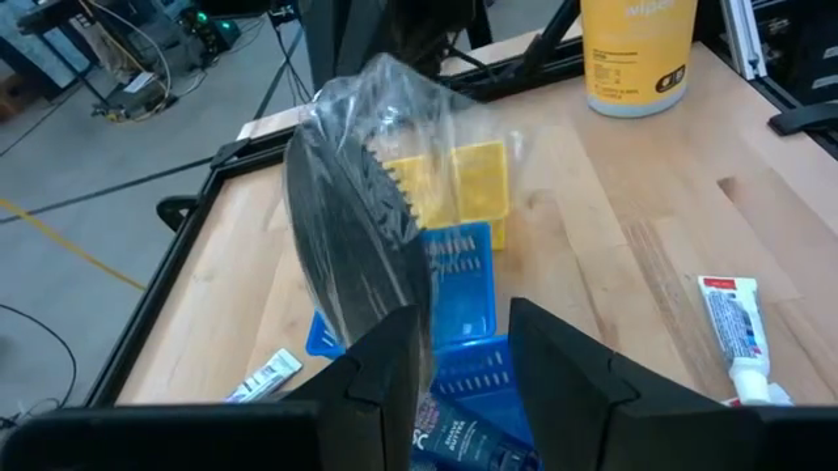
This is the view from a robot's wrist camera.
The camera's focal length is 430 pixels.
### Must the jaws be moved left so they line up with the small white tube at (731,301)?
No

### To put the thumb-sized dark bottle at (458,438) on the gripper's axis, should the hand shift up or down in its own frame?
Down

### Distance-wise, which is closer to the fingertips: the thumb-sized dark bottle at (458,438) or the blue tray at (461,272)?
The thumb-sized dark bottle

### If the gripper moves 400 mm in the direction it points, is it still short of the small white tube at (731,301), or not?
No

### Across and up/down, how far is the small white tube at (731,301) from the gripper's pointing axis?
210 mm right, 88 mm down

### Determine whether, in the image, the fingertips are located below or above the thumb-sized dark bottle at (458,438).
Above

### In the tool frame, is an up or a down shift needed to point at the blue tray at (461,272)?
Down

